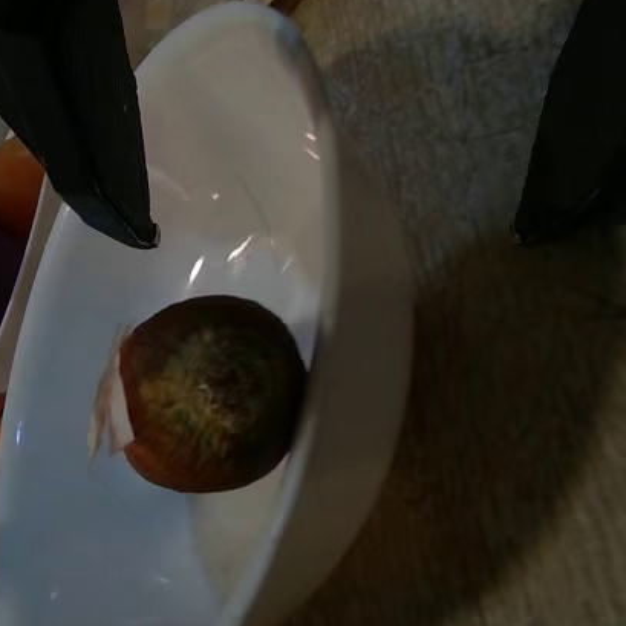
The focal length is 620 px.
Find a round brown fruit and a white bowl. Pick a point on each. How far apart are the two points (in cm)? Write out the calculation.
Round brown fruit: at (208, 394), depth ≈ 7.7 cm
White bowl: at (153, 559), depth ≈ 16.0 cm
Gap across the image ≈ 6.0 cm
Depth gap = 16.0 - 7.7 = 8.3 cm
Distance = √(gap across the image² + depth gap²) = √(6.0² + 8.3²) = 10.2 cm
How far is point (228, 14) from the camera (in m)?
0.12
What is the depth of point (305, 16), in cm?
20.8
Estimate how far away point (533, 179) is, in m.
0.10
